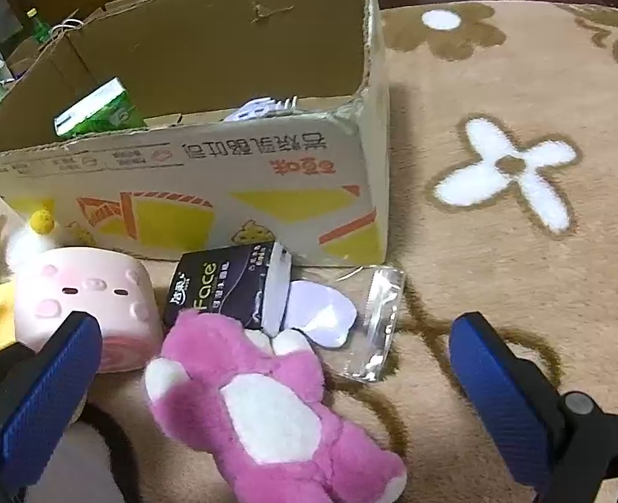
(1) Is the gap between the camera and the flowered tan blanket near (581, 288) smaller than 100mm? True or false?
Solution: false
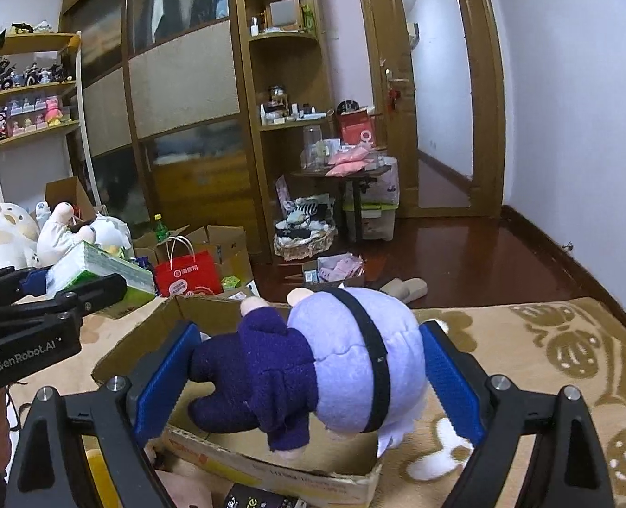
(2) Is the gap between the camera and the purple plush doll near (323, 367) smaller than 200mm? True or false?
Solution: true
